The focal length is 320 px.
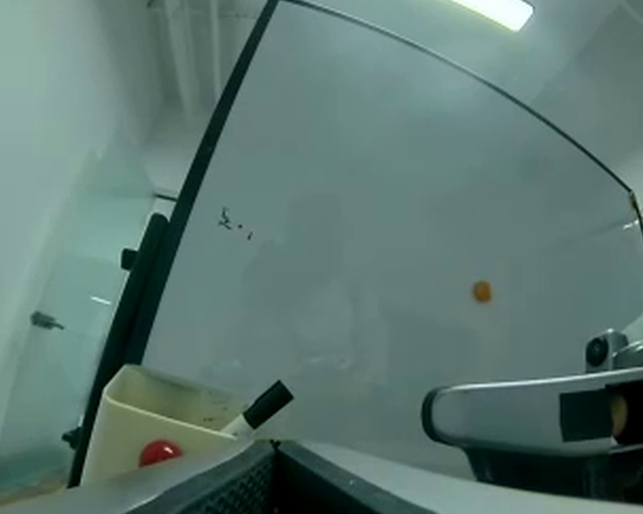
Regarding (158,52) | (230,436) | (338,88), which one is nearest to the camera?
(230,436)

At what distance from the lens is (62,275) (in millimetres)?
1660

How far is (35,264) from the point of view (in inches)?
57.82

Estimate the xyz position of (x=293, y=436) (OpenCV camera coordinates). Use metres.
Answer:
(-0.026, 0.195, 0.316)

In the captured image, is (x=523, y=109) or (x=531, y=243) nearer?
(x=531, y=243)

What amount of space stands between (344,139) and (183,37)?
2.60m

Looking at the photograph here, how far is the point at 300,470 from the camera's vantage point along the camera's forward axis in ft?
0.28

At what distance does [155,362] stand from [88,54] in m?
2.27

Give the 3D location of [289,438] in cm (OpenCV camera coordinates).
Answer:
(-3.0, 19.7, 31.4)

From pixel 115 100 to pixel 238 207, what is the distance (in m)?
2.41

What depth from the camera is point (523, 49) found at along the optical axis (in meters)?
2.05

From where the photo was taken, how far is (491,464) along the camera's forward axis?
13.8cm

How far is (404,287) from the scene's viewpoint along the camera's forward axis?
425 mm

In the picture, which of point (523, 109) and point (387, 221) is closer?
point (387, 221)

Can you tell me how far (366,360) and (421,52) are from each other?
2.186 ft

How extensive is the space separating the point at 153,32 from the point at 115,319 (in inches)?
118.67

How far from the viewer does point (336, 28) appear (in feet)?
1.94

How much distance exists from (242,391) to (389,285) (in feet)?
0.74

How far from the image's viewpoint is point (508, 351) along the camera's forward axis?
1.492 ft

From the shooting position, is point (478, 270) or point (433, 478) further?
point (478, 270)

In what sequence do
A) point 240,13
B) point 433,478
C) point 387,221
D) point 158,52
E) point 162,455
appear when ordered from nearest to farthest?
point 433,478 < point 162,455 < point 387,221 < point 240,13 < point 158,52

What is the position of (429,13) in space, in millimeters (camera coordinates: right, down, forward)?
(796, -1699, 1983)

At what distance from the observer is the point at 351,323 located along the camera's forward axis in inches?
15.09
